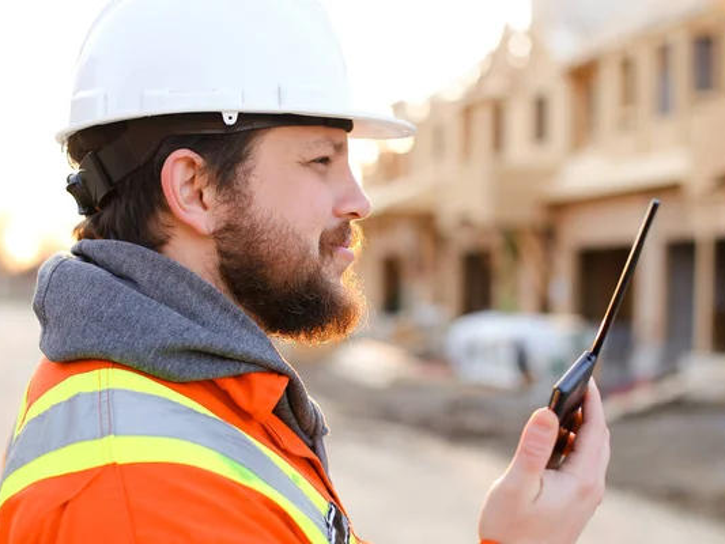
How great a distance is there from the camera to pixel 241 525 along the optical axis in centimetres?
138

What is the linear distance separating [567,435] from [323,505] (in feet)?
1.64

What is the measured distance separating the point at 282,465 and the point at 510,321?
16.8m

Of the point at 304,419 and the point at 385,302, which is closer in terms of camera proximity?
the point at 304,419

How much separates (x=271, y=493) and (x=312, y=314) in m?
0.51

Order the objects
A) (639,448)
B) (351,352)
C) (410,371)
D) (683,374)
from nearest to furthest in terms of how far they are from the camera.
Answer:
(639,448)
(683,374)
(410,371)
(351,352)

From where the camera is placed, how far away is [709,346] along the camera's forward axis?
605 inches

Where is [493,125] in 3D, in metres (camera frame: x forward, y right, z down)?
(23.93, 3.42, -3.83)

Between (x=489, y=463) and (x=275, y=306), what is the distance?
976 centimetres

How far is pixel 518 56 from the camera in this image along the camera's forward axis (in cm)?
2280

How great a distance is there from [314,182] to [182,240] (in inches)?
11.4

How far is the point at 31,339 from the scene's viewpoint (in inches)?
1394

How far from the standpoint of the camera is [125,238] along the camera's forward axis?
1838 millimetres

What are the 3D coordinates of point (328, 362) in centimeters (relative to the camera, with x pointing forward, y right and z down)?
(2251, -84, 223)

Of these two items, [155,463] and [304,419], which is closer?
[155,463]

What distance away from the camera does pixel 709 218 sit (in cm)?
1524

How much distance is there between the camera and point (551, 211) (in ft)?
67.6

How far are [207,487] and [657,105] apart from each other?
17.2 metres

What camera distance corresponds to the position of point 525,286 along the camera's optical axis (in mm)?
21704

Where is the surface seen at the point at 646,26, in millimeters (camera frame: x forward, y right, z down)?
(17101, 5302, -4580)

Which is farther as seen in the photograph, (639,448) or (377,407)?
(377,407)

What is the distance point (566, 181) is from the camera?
64.0 ft

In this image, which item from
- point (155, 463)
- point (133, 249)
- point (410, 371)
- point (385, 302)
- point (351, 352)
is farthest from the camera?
point (385, 302)
